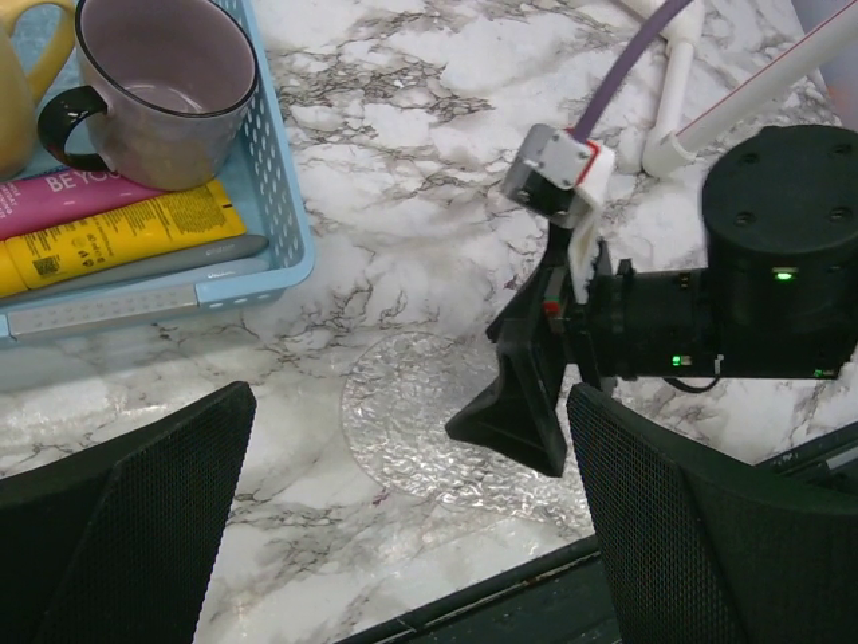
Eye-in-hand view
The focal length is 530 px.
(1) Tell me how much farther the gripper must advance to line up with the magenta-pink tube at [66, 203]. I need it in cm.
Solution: 17.2 cm
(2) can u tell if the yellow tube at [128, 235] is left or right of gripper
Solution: Left
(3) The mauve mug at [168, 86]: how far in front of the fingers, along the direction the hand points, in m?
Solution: 0.266 m
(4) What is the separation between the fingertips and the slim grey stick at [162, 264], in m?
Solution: 0.252 m
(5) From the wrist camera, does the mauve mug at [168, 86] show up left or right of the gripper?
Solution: Left
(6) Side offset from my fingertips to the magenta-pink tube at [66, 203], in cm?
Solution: Left 20.9 cm
